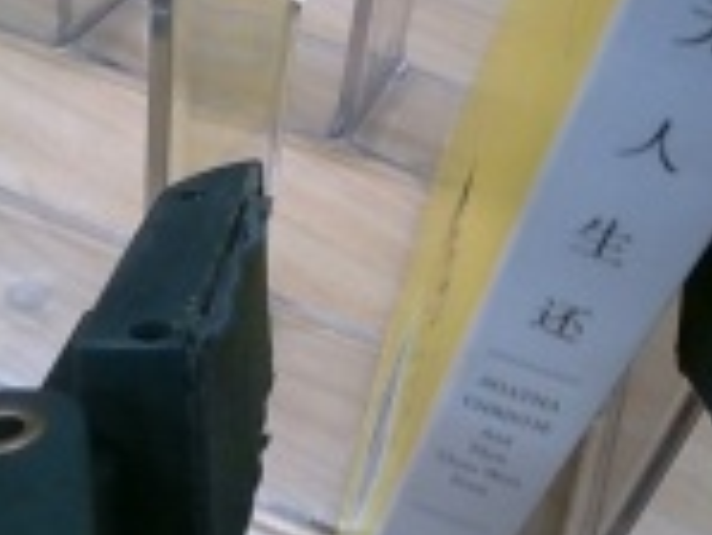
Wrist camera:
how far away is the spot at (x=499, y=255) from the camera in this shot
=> approximately 0.094 meters
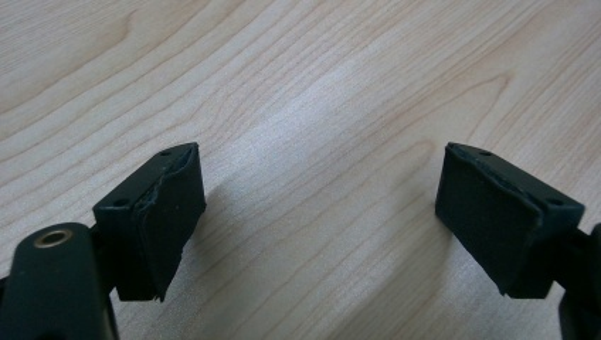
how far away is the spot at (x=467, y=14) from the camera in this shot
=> approximately 0.140 meters
